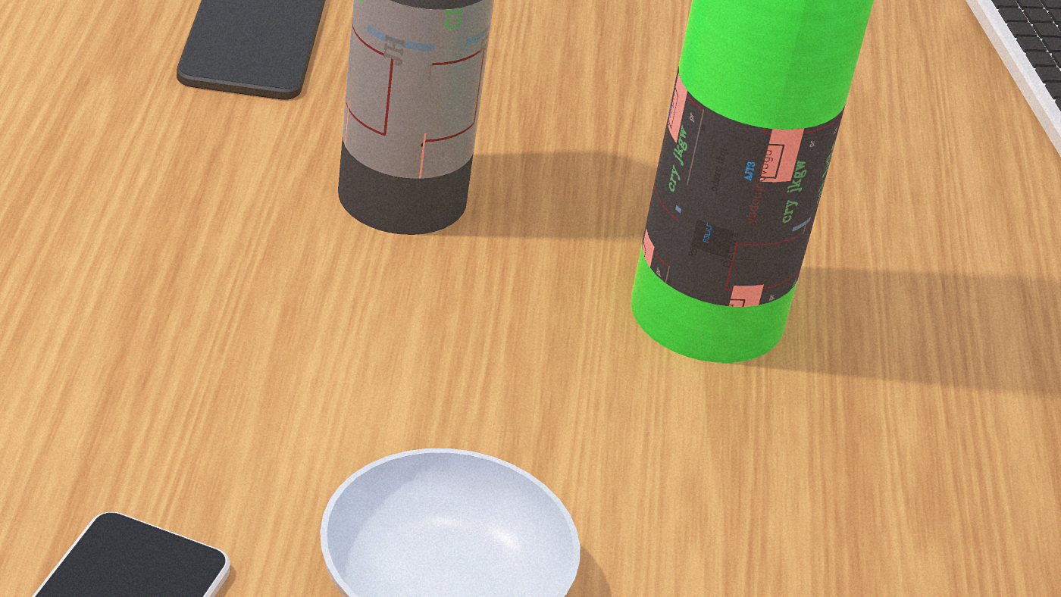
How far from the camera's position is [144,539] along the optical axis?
0.925 meters

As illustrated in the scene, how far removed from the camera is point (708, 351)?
1.085 metres

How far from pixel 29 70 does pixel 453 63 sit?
0.303m

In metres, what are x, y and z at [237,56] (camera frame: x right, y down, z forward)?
(-0.183, -0.152, 1.249)

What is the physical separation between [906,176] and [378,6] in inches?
15.03

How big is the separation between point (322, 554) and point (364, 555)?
21 millimetres

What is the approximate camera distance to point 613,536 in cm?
97.7

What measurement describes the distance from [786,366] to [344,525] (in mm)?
287

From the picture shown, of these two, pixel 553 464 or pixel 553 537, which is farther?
pixel 553 464

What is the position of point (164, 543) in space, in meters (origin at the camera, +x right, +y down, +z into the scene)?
(-0.169, 0.114, 0.924)

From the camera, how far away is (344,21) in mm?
1312

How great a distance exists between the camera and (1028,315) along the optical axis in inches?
45.65

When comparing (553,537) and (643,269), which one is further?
(643,269)

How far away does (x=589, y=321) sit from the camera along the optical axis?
1103 mm

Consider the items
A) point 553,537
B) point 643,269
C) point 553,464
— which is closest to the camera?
point 553,537

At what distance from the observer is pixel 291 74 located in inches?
48.85

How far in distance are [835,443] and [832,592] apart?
0.108 metres

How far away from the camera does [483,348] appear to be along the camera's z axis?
3.525 ft

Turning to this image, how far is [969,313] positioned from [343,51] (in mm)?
430

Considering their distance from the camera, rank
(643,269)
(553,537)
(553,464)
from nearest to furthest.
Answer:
1. (553,537)
2. (553,464)
3. (643,269)

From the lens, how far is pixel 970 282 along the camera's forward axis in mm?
1177

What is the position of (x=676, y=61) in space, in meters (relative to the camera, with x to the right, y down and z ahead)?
(0.097, -0.158, 1.327)

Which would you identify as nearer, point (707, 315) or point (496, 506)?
point (496, 506)
